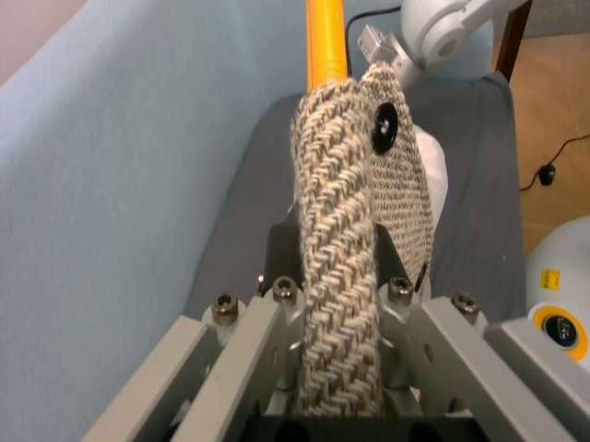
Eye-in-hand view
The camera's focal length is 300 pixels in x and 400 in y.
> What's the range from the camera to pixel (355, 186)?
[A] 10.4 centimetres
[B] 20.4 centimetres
[A] 10.4 centimetres
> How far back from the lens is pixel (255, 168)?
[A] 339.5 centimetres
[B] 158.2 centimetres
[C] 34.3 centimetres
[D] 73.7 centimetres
[D] 73.7 centimetres
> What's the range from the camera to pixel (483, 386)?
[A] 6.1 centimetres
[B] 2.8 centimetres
[A] 6.1 centimetres
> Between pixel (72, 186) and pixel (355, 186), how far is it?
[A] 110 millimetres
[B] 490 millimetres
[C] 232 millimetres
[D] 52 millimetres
[B] 490 millimetres
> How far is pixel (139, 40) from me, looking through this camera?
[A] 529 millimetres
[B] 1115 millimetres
[A] 529 millimetres
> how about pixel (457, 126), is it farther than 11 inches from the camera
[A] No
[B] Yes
[B] Yes
